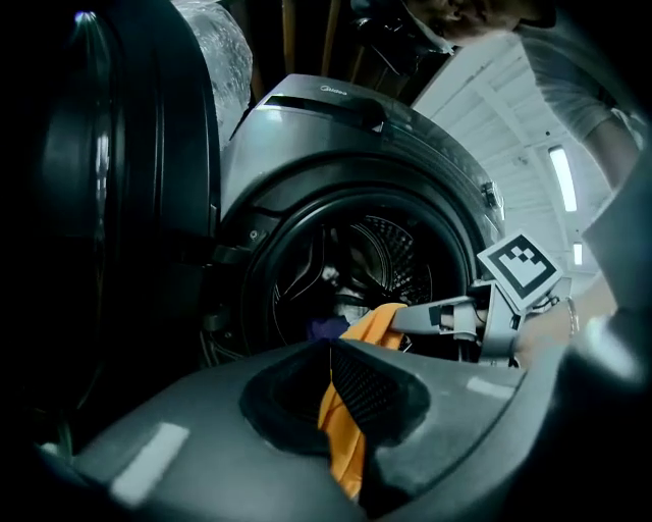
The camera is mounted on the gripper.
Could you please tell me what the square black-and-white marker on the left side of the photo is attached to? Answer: The square black-and-white marker is actually on the right side of the photo, attached to a grey gripper-like device.
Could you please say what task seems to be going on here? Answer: Someone seems to be using a hand-held gripper to load or unload laundry at a washing machine.
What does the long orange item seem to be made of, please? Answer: It seems to be made of soft fabric.
What is the distance between the spot at pixel (438, 325) and the washing machine at (336, 134), measured point to point? No need to be exact. Answer: 25 centimeters.
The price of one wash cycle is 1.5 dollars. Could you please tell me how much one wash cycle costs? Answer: 1.5 dollars
